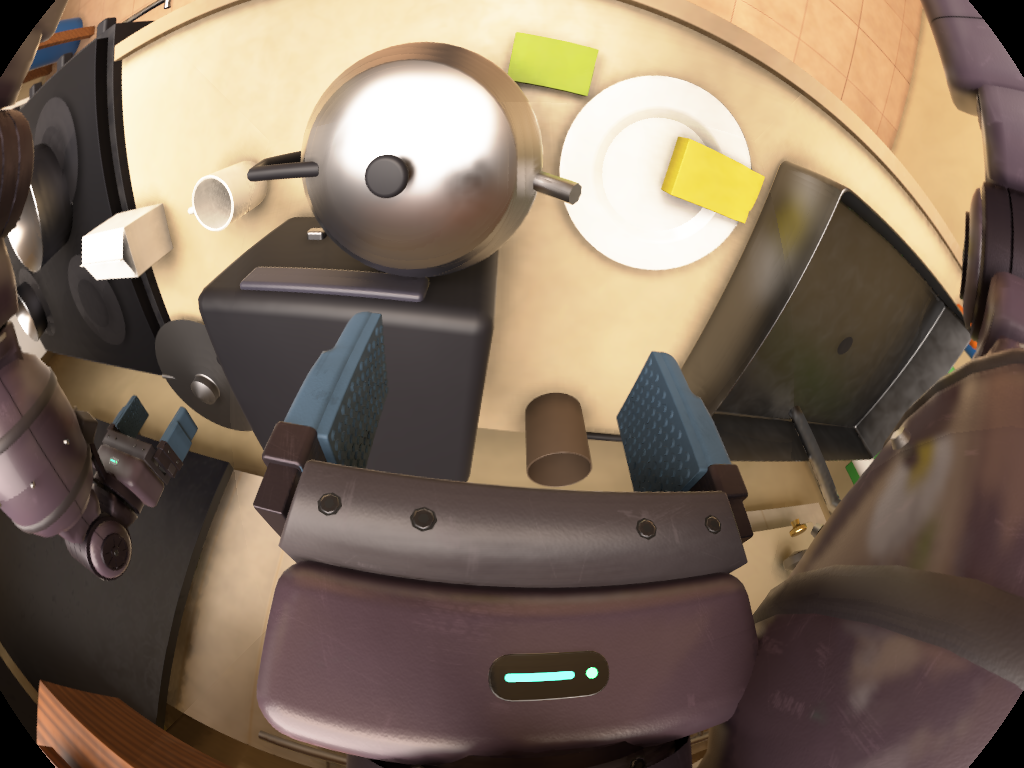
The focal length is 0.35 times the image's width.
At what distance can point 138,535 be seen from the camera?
1.678 ft

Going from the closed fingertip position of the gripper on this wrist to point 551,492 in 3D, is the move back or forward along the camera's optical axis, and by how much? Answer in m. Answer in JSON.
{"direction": "back", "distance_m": 0.063}

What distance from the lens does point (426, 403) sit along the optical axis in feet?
1.096

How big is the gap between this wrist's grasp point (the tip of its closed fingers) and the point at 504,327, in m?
0.417

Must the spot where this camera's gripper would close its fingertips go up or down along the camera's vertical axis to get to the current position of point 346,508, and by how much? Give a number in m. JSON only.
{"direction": "down", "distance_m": 0.027}

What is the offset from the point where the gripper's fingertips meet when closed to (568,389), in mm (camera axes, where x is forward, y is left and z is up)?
(502, -100, -15)

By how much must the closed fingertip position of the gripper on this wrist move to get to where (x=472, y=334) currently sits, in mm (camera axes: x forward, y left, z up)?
(149, 32, 34)

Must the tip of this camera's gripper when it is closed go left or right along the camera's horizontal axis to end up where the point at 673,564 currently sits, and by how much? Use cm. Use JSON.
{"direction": "right", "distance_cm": 3.1}

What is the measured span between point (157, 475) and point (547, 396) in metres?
0.598

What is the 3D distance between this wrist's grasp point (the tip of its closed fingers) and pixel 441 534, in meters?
0.081

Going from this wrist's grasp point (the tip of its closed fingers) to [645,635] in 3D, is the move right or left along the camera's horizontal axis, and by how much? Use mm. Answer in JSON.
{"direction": "right", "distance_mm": 22}

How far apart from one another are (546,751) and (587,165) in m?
0.454

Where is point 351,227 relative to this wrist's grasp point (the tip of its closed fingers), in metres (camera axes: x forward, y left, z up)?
(0.088, 0.114, 0.105)

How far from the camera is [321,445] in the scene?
7.7 centimetres

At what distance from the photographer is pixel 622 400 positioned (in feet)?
2.149

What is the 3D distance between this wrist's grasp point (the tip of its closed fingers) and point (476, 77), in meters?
0.188

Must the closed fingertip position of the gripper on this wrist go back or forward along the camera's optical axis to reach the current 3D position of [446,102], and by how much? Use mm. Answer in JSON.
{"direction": "forward", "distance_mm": 34}

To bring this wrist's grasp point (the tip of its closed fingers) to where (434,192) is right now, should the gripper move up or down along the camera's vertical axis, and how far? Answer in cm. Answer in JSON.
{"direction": "up", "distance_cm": 11.7}

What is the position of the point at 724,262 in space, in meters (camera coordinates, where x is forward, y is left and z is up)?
(0.450, -0.317, 0.181)

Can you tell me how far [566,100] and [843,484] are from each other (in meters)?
1.978
